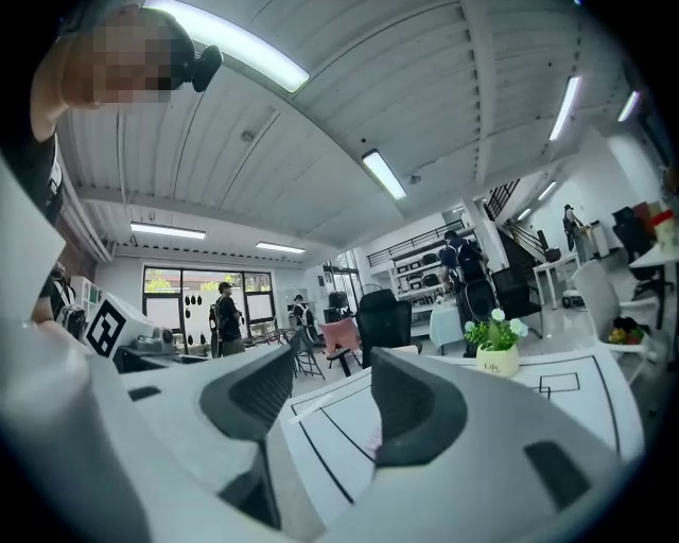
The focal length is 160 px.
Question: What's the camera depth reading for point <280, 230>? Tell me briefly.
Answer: About 3.11 m from the camera.

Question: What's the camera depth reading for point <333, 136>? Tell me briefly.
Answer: About 1.52 m from the camera.

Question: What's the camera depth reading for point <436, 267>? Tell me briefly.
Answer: About 2.85 m from the camera.

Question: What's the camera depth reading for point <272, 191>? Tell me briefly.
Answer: About 2.18 m from the camera.

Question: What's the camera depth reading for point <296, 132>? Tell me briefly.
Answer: About 1.37 m from the camera.

